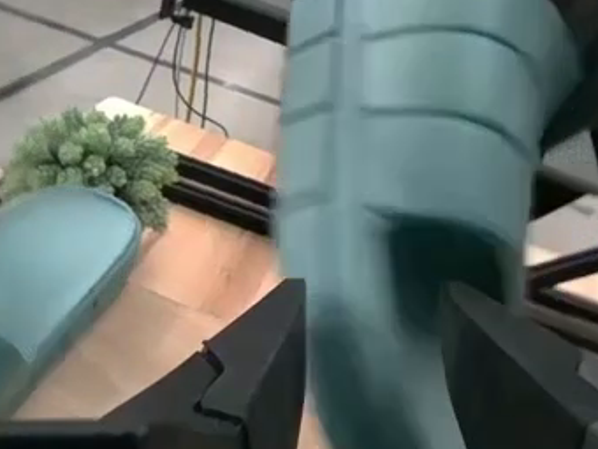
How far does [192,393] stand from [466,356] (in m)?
0.046

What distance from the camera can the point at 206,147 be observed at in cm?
75.2

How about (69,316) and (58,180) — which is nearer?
(69,316)

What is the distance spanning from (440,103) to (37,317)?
227 mm

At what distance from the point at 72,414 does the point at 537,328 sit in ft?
0.828

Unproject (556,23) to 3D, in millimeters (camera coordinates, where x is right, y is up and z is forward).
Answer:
(70, 55, 150)

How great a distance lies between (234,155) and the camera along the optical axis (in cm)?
75.1

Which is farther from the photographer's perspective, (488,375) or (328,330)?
(328,330)

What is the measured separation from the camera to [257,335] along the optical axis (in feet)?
0.263

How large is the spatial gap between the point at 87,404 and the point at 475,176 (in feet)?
0.764

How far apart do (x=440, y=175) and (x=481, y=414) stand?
0.057 m

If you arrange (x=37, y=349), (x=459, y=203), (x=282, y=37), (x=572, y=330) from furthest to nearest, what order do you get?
(x=282, y=37) > (x=572, y=330) > (x=37, y=349) > (x=459, y=203)

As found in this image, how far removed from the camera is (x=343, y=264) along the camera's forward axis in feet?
0.390

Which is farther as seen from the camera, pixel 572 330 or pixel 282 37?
pixel 282 37

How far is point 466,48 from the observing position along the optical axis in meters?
0.136

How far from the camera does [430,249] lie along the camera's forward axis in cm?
12.6

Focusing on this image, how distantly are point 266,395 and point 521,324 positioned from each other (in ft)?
0.130

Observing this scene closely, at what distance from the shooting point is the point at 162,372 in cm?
30.6

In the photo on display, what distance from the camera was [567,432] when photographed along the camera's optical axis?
0.061 m

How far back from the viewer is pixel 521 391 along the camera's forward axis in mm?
71

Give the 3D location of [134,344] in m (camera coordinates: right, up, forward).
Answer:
(-0.089, -0.065, 0.317)

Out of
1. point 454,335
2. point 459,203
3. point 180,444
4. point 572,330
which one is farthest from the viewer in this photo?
point 572,330

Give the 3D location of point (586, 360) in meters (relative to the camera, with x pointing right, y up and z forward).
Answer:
(0.037, -0.017, 0.071)
